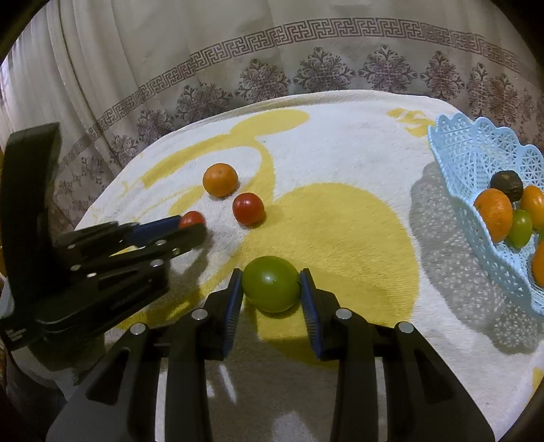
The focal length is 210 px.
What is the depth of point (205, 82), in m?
0.420
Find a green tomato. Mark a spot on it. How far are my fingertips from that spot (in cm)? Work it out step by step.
Where the fingertips would meet: pixel (271, 280), depth ≈ 12.9 cm
Green tomato: pixel (271, 284), depth ≈ 11.0 cm
Forward = object depth − fingertip depth = 11.0 − 12.9 = -1.9 cm
Right of the fingertips ≈ 0.0 cm
Down from the fingertips ≈ -0.3 cm
Straight-line distance = √(forward² + right² + down²) = √((-1.9)² + 0.0² + (-0.3)²) = 1.9 cm
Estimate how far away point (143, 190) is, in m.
0.306
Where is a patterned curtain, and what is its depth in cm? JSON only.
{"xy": [306, 68], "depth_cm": 37.7}
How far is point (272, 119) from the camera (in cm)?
35.1
